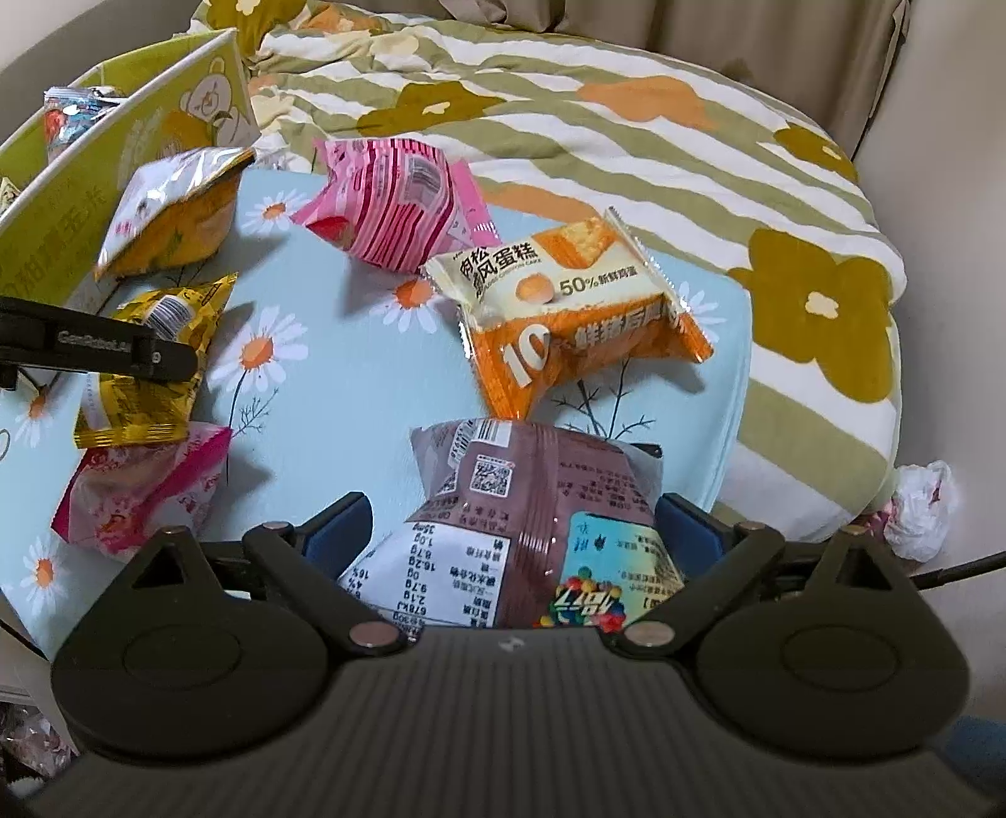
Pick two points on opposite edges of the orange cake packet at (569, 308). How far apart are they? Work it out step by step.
Actual size ≈ 9.6 cm
Edge pixels: (464, 342), (665, 278)
Size in pixels = √((665 - 464)² + (342 - 278)²) = 211 px
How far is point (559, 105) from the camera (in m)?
0.700
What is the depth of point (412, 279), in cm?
26.5
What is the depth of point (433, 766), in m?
0.035
